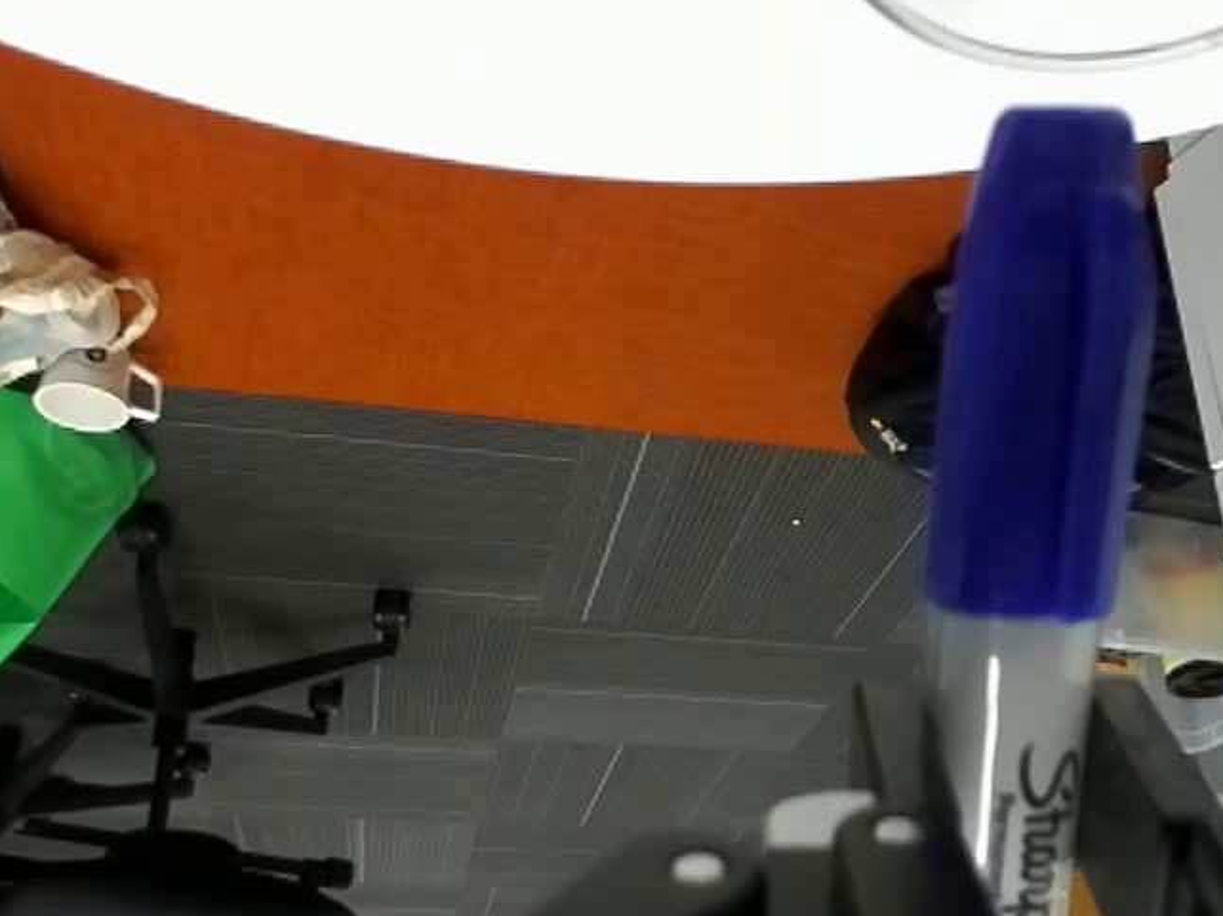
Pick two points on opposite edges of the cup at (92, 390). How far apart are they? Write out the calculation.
True size: about 14.1 cm
Edge pixels: (37, 390), (160, 390)
Size in pixels = 160 - 37 = 123 px
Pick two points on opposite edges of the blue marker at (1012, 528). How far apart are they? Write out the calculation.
True size: about 1.8 cm
Edge pixels: (932, 517), (1123, 544)
Size in pixels = sqrt((1123 - 932)^2 + (544 - 517)^2) = 193 px
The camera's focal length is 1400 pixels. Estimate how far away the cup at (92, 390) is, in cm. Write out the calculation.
Distance from the camera = focal length * true size / size in pixels = 1400 * 14.1 / 123 = 160.5 cm
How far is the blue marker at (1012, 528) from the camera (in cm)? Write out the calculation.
Distance from the camera = focal length * true size / size in pixels = 1400 * 1.8 / 193 = 13.1 cm
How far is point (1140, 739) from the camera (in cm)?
14.9
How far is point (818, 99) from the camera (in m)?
0.305
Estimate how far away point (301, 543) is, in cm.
213.5
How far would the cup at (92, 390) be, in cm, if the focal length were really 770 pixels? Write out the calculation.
Distance from the camera = focal length * true size / size in pixels = 770 * 14.1 / 123 = 88.3 cm
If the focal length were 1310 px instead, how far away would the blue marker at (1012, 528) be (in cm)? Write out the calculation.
Distance from the camera = focal length * true size / size in pixels = 1310 * 1.8 / 193 = 12.2 cm
